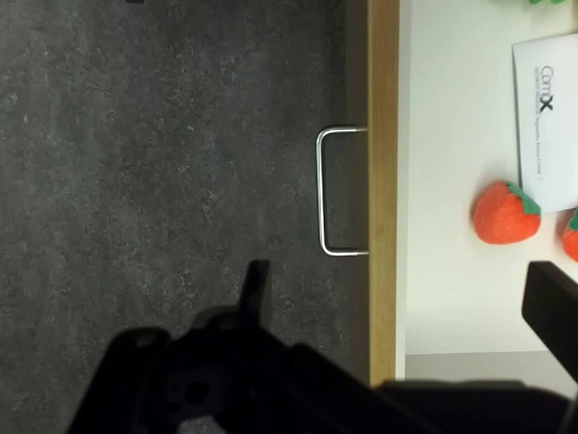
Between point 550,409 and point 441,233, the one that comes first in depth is point 550,409.
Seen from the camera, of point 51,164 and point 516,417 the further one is point 51,164.
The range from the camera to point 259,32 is 1094 mm.
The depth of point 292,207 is 1227 mm.
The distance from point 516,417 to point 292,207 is 1143 mm.
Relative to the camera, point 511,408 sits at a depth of 88 mm.
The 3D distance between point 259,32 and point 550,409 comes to 1114 mm.
